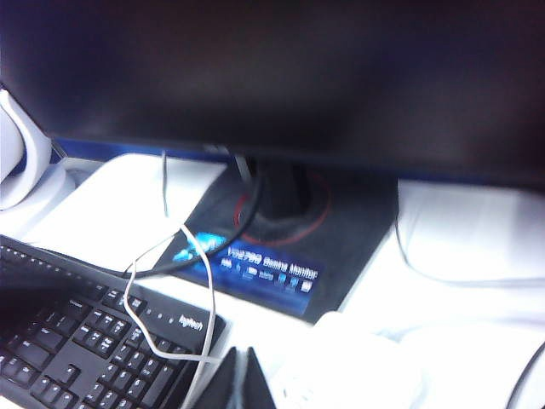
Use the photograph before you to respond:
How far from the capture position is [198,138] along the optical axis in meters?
0.363

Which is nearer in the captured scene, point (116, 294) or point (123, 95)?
point (123, 95)

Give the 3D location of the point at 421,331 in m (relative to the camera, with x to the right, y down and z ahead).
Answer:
(0.122, 0.109, 0.330)

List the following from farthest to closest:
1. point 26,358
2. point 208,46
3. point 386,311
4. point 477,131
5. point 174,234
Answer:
point 174,234 > point 26,358 > point 386,311 > point 208,46 > point 477,131

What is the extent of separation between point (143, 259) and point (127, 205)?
0.454ft

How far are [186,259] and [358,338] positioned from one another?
224 mm

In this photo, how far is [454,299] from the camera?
342 mm

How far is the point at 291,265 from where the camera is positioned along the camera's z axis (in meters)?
0.410

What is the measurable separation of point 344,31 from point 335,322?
22.5 cm

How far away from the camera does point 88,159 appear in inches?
32.60

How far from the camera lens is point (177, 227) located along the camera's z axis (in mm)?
524

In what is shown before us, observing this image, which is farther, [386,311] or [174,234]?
[174,234]

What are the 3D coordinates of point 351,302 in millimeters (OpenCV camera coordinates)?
(70, 95, 368)

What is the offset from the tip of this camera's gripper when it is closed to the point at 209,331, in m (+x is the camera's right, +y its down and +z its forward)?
(-0.055, 0.084, 0.272)

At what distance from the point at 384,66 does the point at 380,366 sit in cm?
21.1

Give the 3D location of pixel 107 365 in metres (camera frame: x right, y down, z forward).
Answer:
(-0.162, 0.156, 0.372)

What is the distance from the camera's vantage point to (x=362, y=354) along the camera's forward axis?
301 millimetres

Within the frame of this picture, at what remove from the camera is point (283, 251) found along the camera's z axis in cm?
42.7

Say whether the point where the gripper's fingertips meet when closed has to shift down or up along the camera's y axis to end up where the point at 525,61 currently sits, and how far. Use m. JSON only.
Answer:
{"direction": "up", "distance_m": 0.105}

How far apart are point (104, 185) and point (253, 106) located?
0.461 meters

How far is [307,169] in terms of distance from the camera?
0.509 metres

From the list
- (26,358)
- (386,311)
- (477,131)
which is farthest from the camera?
(26,358)

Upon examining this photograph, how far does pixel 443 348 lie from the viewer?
315 mm

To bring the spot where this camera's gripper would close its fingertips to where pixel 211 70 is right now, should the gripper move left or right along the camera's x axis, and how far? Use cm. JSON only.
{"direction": "left", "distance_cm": 4.0}

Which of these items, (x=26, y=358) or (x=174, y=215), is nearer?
(x=26, y=358)

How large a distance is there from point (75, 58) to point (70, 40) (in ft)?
0.065

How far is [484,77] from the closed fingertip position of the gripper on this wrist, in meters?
0.189
